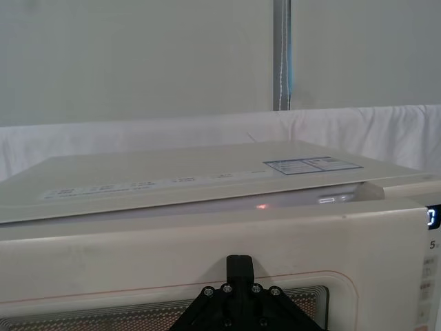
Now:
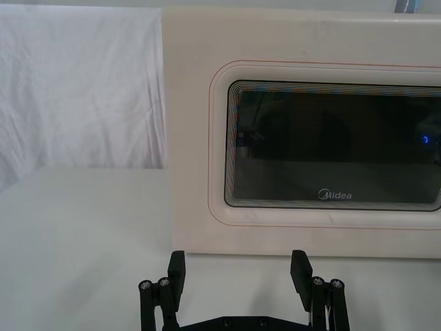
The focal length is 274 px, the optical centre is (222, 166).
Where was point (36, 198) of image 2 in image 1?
out of view
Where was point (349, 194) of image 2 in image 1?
out of view
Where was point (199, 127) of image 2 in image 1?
out of view
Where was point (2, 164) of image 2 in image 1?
out of view
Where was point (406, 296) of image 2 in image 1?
out of view
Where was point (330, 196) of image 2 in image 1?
out of view
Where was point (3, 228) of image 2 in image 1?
out of view
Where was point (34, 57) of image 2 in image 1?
out of view
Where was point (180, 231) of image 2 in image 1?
out of view
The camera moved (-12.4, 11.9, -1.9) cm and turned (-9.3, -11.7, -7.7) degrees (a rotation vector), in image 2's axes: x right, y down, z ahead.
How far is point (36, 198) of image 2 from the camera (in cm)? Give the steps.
In image 1: out of view, so can't triangulate
Estimated depth ≈ 45.1 cm
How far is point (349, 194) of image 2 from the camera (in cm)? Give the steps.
In image 1: out of view, so can't triangulate
Estimated depth ≈ 27.4 cm
